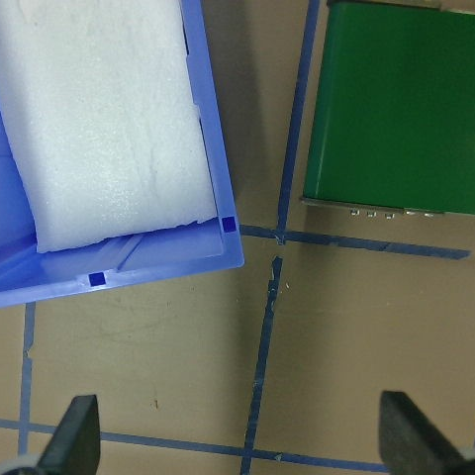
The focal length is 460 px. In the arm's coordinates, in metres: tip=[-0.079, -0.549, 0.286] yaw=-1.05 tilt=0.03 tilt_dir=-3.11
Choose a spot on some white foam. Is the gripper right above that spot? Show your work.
White foam: pixel (101, 114)
Where the gripper would land: (218, 256)
Offset right in the picture ≈ -0.099 m
Offset up in the picture ≈ 0.134 m
Picture right, in the arm's axes = (cos(yaw), sin(yaw)) = (cos(-1.05), sin(-1.05)) = (0.498, -0.867)
Picture up, in the arm's axes = (-sin(yaw), cos(yaw)) = (0.867, 0.498)
Move = offset right * picture right + offset up * picture up = -0.099 * (0.498, -0.867) + 0.134 * (0.867, 0.498) = (0.067, 0.153) m
New position = tip + move = (-0.079, -0.549) + (0.067, 0.153) = (-0.012, -0.396) m
Distance to move = sqrt(0.067^2 + 0.153^2) = 0.167 m
Lined up (within 0.02 m)? 0.167 >= 0.02, so no
